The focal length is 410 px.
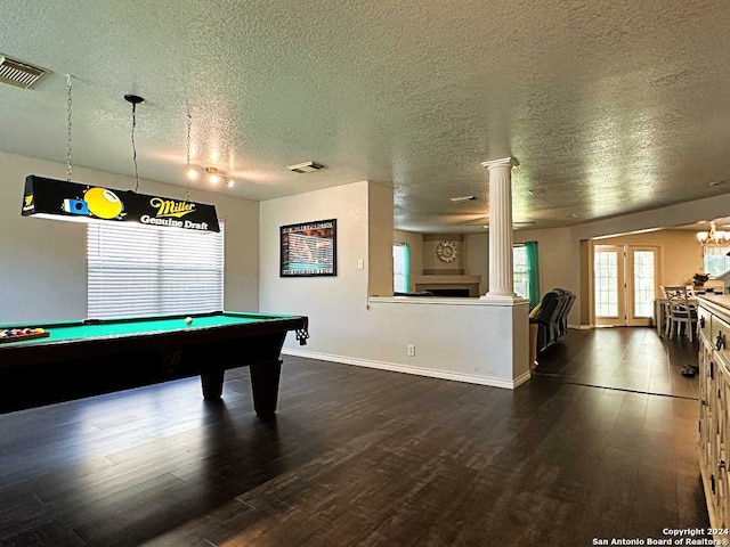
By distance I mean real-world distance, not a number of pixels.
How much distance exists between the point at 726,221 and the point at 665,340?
2.92 m

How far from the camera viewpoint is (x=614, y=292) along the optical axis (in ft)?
32.1

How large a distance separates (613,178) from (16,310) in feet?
22.7

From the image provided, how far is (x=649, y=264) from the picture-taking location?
976 cm

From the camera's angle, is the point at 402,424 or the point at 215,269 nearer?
the point at 402,424

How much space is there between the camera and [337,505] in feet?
6.70

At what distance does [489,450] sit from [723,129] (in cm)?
336

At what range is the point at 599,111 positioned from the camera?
3.12 meters

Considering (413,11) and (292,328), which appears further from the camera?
(292,328)

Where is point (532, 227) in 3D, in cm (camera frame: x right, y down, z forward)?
(398, -110, 985)

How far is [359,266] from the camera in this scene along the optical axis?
5484 mm

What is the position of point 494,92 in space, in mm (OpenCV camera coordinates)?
(887, -1239, 2836)

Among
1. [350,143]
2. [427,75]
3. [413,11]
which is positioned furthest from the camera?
[350,143]

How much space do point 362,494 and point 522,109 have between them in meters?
2.83

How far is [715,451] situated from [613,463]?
3.02ft

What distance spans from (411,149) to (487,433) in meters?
2.64

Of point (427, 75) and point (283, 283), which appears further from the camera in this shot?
point (283, 283)

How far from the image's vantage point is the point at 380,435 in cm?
294

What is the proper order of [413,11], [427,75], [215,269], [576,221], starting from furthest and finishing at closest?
[576,221], [215,269], [427,75], [413,11]

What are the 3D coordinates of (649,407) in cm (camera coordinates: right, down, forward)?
(246, 116, 358)

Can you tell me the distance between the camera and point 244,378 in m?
4.70

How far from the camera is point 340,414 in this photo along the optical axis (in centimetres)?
342

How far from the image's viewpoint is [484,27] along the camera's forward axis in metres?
2.10
